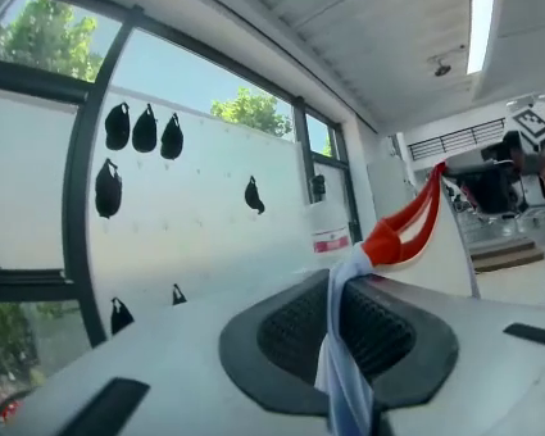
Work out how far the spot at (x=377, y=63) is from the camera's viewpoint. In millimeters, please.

1514

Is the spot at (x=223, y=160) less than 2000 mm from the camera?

Yes

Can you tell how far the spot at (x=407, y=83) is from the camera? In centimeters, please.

177.2

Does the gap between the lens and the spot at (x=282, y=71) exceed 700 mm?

Yes

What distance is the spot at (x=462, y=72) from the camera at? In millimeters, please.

1274

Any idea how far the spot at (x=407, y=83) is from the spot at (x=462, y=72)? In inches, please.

33.6

